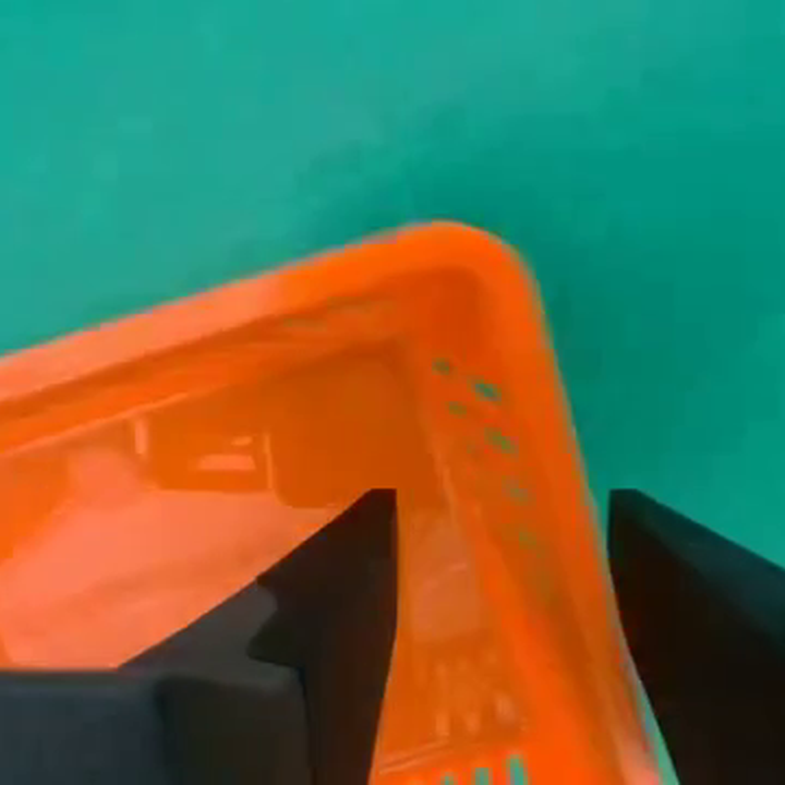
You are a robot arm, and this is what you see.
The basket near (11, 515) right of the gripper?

no

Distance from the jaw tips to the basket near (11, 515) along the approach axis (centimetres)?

The gripper's remaining advance to be level with the basket near (11, 515) is 1.6cm.

